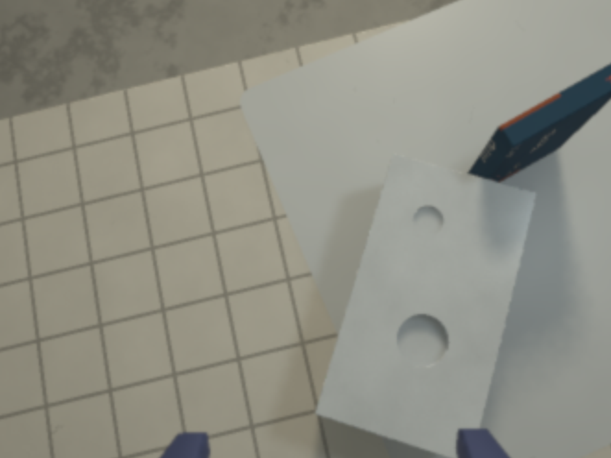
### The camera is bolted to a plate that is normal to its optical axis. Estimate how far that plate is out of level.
Approx. 13 degrees.

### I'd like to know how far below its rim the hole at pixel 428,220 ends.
Approx. 0.003 metres.

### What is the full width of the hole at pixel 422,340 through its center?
Approx. 0.027 metres.

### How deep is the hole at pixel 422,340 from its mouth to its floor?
Approx. 0.006 metres.

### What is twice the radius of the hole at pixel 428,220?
Approx. 0.016 metres.

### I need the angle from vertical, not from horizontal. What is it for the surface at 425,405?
Approx. 90 degrees.

